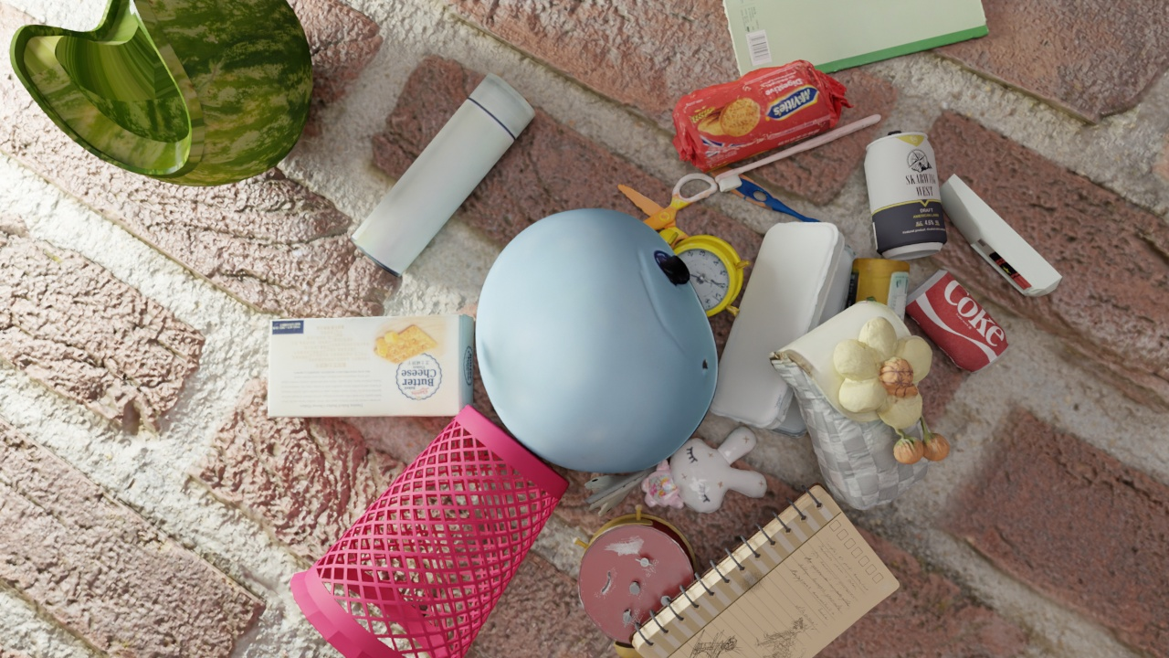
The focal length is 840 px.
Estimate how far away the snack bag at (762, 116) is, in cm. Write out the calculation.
Edges: (673, 144), (843, 85)
True size ≈ 18.1 cm
Size in the image = √((843 - 673)² + (144 - 85)²) = 180 px
Distance from the camera = focal length × true size / size in the image = 840 × 18.1 / 180 = 84.5 cm
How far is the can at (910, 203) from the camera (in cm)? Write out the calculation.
Edges: (896, 132), (913, 259)
True size ≈ 12.6 cm
Size in the image = √((913 - 896)² + (259 - 132)²) = 128 px
Distance from the camera = focal length × true size / size in the image = 840 × 12.6 / 128 = 82.7 cm
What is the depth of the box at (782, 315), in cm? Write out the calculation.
Edges: (817, 222), (752, 426)
True size ≈ 21.5 cm
Size in the image = √((817 - 752)² + (426 - 222)²) = 214 px
Distance from the camera = focal length × true size / size in the image = 840 × 21.5 / 214 = 84.4 cm
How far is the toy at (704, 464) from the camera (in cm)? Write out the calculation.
Edges: (644, 502), (760, 473)
True size ≈ 11.8 cm
Size in the image = √((760 - 644)² + (502 - 473)²) = 120 px
Distance from the camera = focal length × true size / size in the image = 840 × 11.8 / 120 = 82.6 cm
